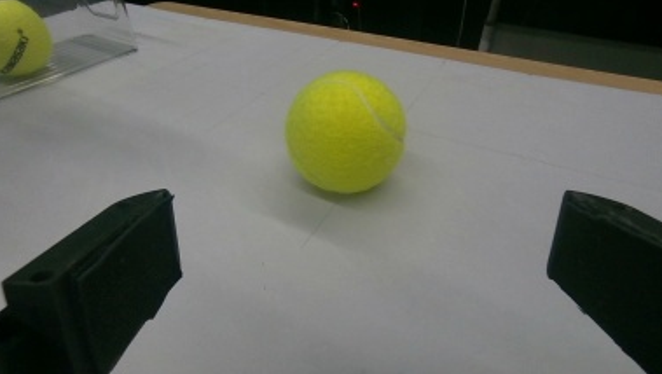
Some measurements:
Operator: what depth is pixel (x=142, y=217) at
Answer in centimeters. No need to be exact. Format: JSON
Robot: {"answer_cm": 7}
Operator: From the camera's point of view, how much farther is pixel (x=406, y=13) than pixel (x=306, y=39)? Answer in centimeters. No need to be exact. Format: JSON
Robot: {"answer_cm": 112}
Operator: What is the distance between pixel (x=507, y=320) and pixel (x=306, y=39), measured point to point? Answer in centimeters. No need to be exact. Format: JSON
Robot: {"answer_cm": 37}
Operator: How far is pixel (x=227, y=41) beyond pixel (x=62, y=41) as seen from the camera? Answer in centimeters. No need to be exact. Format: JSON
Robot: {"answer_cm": 8}
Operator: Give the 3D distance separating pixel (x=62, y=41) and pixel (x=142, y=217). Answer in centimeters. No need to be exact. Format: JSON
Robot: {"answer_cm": 36}
